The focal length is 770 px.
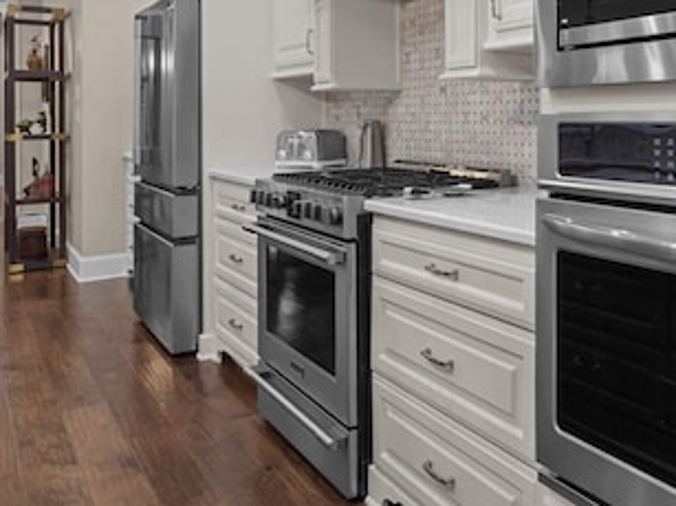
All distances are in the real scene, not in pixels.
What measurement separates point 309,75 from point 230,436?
5.72 feet

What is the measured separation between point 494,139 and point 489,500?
1.33m

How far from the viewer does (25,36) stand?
7866 millimetres

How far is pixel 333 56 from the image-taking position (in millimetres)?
3119

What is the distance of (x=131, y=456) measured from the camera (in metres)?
2.78

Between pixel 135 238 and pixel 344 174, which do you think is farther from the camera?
pixel 135 238

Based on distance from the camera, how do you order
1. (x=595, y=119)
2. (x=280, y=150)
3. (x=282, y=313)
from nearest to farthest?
(x=595, y=119), (x=282, y=313), (x=280, y=150)

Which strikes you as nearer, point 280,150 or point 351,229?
point 351,229

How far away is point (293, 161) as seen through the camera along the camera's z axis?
3.55m

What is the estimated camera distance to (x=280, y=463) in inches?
104

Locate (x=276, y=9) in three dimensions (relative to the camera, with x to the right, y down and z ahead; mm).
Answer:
(-292, -1185, 3721)

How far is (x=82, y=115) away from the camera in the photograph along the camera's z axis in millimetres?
5566

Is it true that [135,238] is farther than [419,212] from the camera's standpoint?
Yes

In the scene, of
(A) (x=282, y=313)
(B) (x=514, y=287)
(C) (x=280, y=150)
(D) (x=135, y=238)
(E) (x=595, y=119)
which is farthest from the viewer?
(D) (x=135, y=238)

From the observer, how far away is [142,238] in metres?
4.32

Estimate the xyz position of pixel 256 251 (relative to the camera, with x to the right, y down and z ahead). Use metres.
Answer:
(-0.32, -0.01, 3.24)

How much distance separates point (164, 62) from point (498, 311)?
266 cm

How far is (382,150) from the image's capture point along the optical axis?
3351mm

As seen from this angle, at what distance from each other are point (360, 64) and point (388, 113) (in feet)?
1.02

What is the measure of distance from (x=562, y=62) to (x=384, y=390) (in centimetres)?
117

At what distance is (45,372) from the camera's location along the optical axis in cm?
373

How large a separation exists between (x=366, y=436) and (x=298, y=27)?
1.99m

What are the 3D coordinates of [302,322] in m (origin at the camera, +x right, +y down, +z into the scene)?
(-0.11, 0.22, 2.59)
